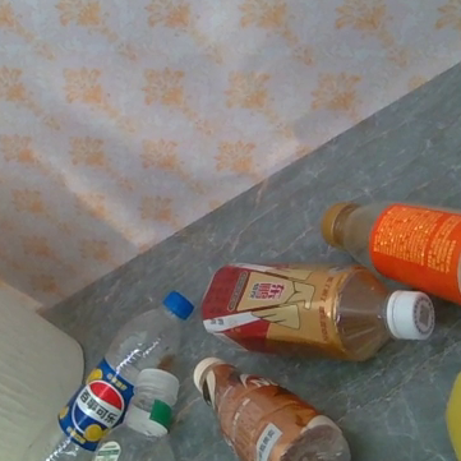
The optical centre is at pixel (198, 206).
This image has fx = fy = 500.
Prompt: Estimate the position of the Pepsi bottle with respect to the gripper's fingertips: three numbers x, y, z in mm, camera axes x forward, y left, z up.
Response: (394, 51, -99)

